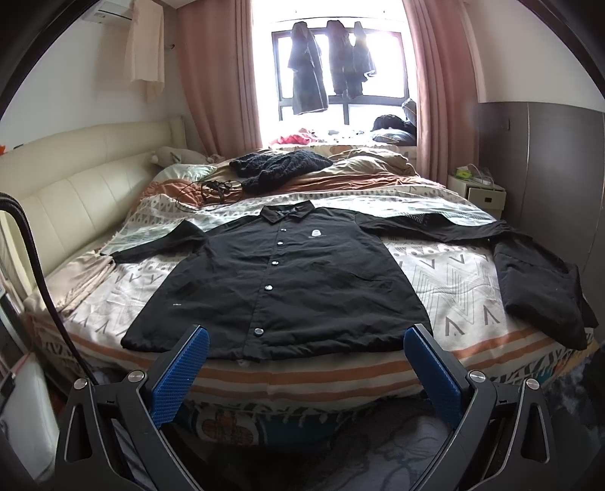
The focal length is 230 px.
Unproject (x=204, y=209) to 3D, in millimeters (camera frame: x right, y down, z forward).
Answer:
(-478, -238, 1009)

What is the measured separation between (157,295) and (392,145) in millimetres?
1867

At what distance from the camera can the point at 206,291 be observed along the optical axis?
401mm

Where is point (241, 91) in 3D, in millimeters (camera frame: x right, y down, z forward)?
(-496, -1299, 1399)

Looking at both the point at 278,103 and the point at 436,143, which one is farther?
the point at 278,103

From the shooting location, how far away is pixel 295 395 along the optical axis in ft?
0.835

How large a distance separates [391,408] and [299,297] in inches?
8.93

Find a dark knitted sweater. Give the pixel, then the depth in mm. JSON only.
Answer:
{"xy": [280, 166], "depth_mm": 1137}

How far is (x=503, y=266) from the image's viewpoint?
1.185 ft

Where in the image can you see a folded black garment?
(540, 287)

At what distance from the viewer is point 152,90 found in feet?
3.827

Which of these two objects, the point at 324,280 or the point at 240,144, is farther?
the point at 240,144

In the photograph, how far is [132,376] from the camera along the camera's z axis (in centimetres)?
6.3

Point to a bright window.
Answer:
[388,65]

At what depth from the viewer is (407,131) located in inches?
66.04

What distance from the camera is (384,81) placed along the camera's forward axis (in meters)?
1.981

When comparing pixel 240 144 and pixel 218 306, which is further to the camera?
pixel 240 144

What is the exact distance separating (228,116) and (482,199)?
203.6 cm

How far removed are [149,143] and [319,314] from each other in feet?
5.644

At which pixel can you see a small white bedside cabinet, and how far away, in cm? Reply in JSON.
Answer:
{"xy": [480, 193], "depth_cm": 126.8}

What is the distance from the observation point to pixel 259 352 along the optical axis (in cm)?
27.3
